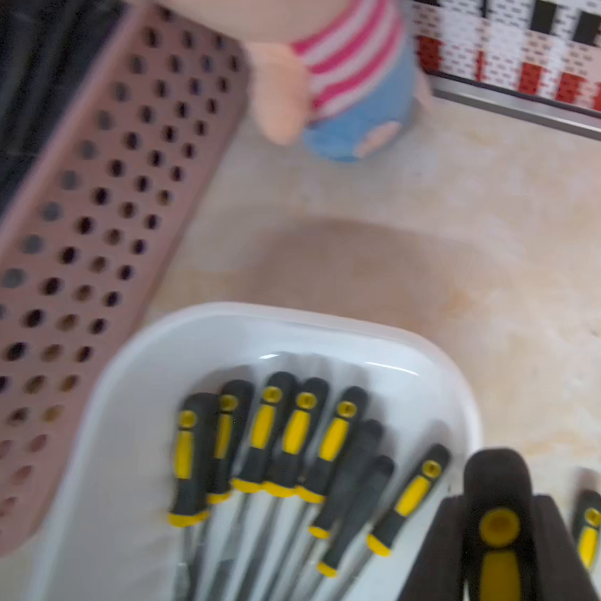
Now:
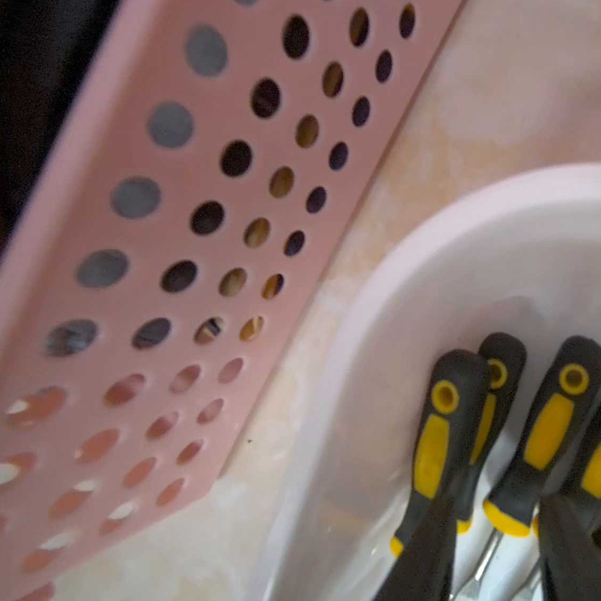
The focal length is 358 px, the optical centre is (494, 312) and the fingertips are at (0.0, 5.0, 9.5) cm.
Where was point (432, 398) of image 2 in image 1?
[180, 422]
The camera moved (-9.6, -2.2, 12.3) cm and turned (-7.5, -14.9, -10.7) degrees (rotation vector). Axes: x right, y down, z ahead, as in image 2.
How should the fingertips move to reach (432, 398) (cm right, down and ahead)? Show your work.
Same point in image 1: (180, 422)
Lens distortion: small
Corrected for the turn = (180, 422) rotated by (7.5, 14.9, 10.7) degrees = (313, 318)
Shift in x = 313 - 432 = -119 px
Pixels from centre = 313 - 494 = -181 px
Depth = (focal length · move right - pixels from centre · move ahead) / shift = (358 · (-9.6) - (-181) · 12.3) / (-119) = (-3436.8 - (-2226.3)) / (-119) = -1210.5 / (-119) = 10.2 cm
Right of the camera ≈ -1.8 cm
Down from the camera ≈ 2.3 cm
From the fingertips = (right, down, depth) - fingertips = (-1.8, 2.3, 10.2) - (0.0, 5.0, 9.5) = (-1.8, -2.7, 0.7) cm
Would closing now pinch that exact spot? no
